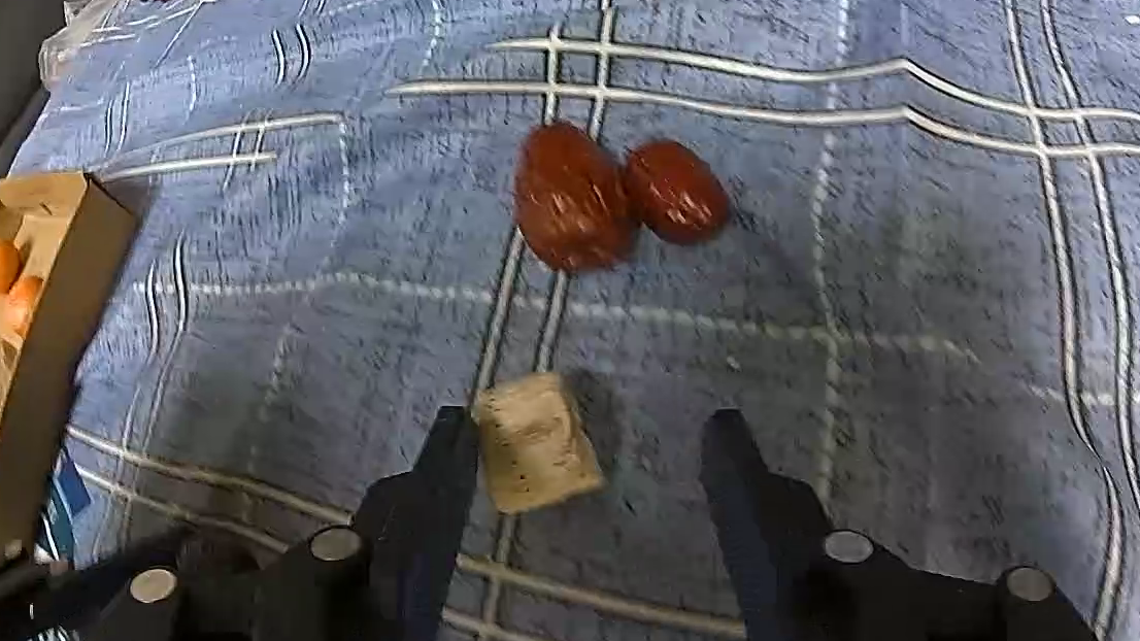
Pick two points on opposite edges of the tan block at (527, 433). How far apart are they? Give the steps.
Physical span ≈ 2.7 cm
Endpoints: (509, 382), (552, 505)
Span in pixels = sqrt((552 - 509)^2 + (505 - 382)^2) = 130 px
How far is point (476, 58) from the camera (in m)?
0.191
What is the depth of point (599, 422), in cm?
14.6
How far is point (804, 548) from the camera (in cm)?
7.7
